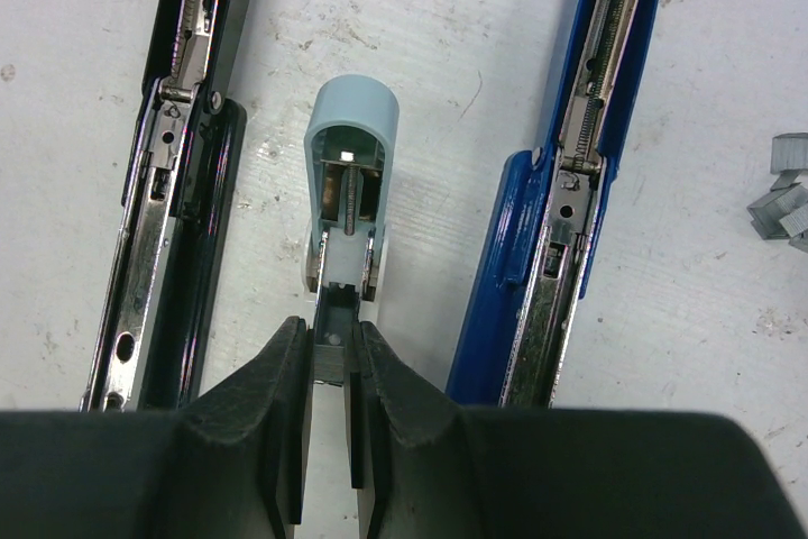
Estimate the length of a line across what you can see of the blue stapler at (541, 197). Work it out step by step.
Actual span ≈ 3.6 cm
Edge pixels: (501, 186), (603, 214)
Apparent span = √((603 − 501)² + (214 − 186)²) = 106 px
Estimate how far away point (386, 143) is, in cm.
11.3
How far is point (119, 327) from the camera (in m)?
0.161
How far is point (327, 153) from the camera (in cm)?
11.9
